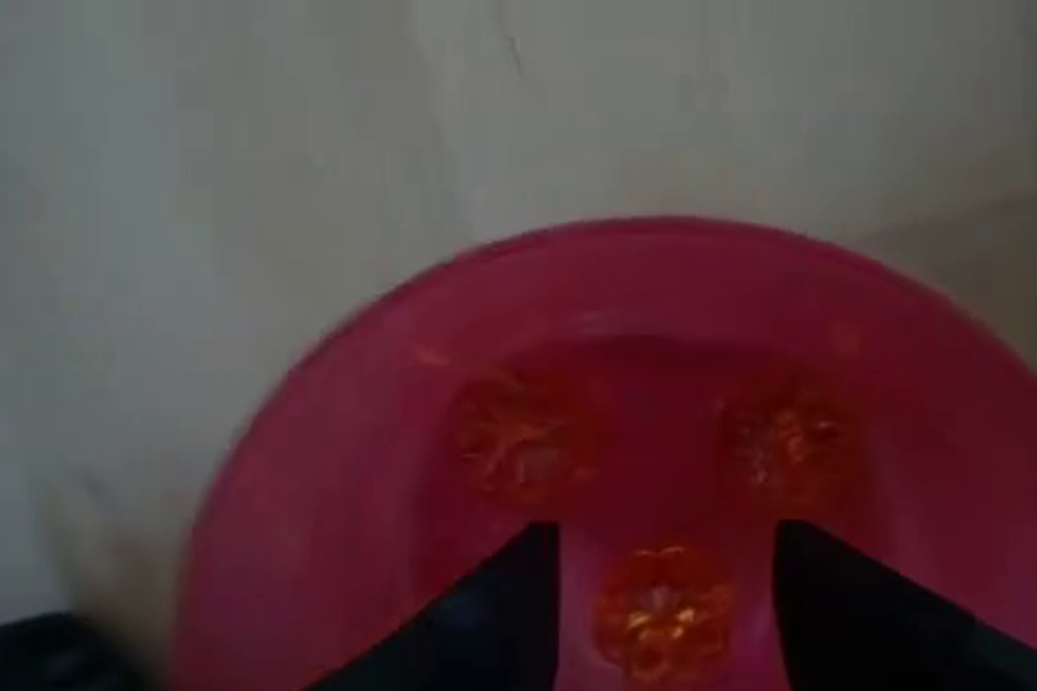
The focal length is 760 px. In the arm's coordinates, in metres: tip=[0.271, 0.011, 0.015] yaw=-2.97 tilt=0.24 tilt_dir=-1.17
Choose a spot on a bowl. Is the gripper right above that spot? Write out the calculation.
Bowl: pixel (643, 608)
Going straight down, the gripper lands at: (652, 513)
Gap right in the image ~ -0.001 m
Gap up in the image ~ -0.017 m
Image right, in the arm's axes = (cos(yaw), sin(yaw)) = (cos(-2.97), sin(-2.97)) = (-0.985, -0.171)
Image up, in the arm's axes = (-sin(yaw), cos(yaw)) = (0.171, -0.985)
Move = gap right * image right + gap up * image up = -0.001 * (-0.985, -0.171) + (-0.017) * (0.171, -0.985) = (-0.002, 0.017) m
Goal = tip + move = (0.271, 0.011) + (-0.002, 0.017) = (0.269, 0.028) m
Distance to move = sqrt((-0.002)**2 + 0.017**2) = 0.017 m
Lined up (within 0.02 m)? 0.017 < 0.02, so yes
